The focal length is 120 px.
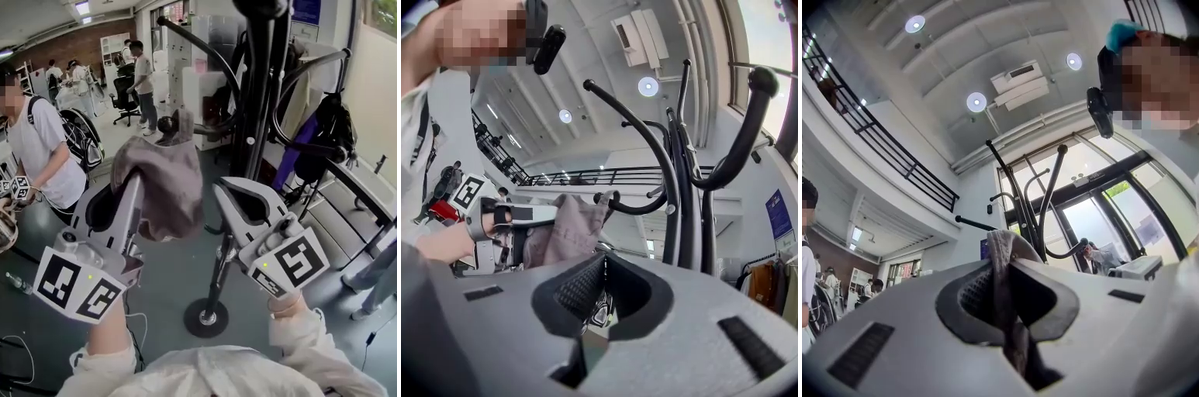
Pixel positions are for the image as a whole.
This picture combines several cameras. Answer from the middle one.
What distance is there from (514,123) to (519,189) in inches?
173.45

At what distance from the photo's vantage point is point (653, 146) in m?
0.138

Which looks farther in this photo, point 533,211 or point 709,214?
point 533,211

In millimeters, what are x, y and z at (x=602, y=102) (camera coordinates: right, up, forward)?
(93, 3560, 3617)

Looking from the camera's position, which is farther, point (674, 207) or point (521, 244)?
point (521, 244)

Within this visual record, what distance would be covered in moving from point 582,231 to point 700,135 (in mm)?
3780

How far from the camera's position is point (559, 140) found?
19.831 ft

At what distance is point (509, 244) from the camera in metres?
0.160

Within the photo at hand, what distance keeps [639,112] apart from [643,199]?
3.291 meters

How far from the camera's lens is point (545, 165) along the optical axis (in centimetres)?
627.4

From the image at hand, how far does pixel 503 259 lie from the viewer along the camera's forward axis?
0.143m

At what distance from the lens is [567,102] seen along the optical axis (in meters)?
4.033

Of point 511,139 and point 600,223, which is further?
point 511,139

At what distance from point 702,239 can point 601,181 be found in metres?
3.256

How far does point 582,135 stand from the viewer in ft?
17.523

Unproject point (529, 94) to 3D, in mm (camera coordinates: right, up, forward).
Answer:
(-3394, 4836, 3962)

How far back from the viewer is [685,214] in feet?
0.326
